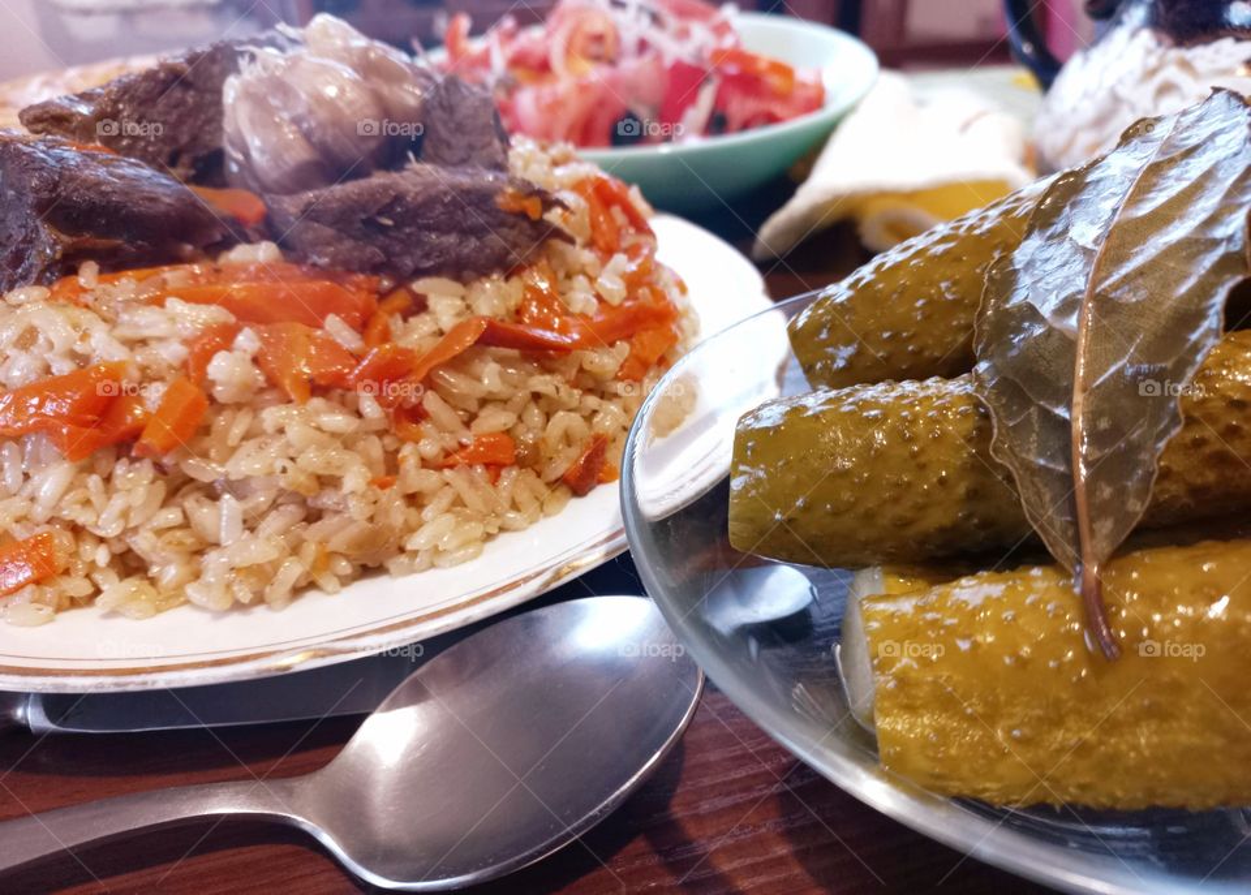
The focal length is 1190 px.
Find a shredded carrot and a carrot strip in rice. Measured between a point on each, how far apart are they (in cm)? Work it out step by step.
Shredded carrot: pixel (282, 301), depth ≈ 30.0 cm
Carrot strip in rice: pixel (173, 420), depth ≈ 27.8 cm
Gap across the image ≈ 3.6 cm
Depth gap = 30.0 - 27.8 = 2.2 cm
Total distance = sqrt(gap across the image^2 + depth gap^2) = sqrt(3.6^2 + 2.2^2) = 4.2 cm
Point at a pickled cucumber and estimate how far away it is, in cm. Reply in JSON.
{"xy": [910, 302], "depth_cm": 25.6}
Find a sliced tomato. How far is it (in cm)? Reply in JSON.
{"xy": [762, 100], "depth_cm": 51.8}
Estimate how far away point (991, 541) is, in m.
0.23
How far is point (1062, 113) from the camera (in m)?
0.42
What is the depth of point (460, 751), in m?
0.24
